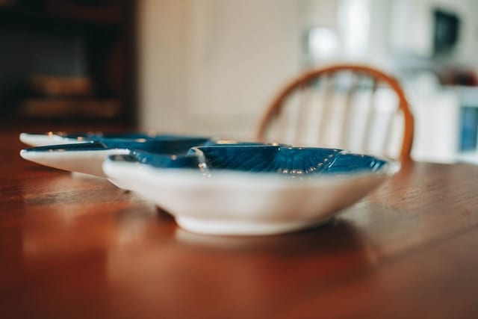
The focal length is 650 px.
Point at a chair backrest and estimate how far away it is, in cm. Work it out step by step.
Pixel: (343, 112)
Edges: (268, 109), (411, 116)
Size in pixels = sqrt((411 - 268)^2 + (116 - 109)^2) = 143 px
Actual size: about 36.0 cm
Distance from the camera = focal length * actual size / size in pixels = 650 * 36.0 / 143 = 163.6 cm
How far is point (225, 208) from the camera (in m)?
0.672
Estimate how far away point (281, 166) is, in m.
0.814
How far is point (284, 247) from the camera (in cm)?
67.9
